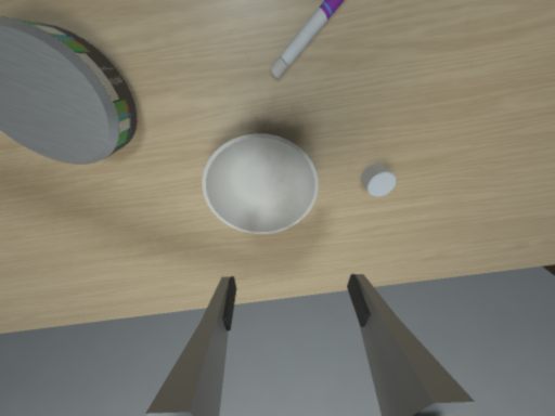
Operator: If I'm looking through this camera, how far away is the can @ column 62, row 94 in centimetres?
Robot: 12.8 cm
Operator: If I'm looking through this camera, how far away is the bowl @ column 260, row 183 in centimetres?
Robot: 20.7 cm
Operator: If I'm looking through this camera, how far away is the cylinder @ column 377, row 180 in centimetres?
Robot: 19.3 cm
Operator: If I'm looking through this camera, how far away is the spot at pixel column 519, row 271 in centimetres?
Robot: 60.9 cm
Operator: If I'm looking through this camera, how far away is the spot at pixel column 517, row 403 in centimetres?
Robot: 40.1 cm
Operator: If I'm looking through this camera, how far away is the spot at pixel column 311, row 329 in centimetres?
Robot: 55.8 cm
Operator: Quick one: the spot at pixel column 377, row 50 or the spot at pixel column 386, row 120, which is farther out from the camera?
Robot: the spot at pixel column 386, row 120
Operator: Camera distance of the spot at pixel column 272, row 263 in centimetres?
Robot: 28.7 cm
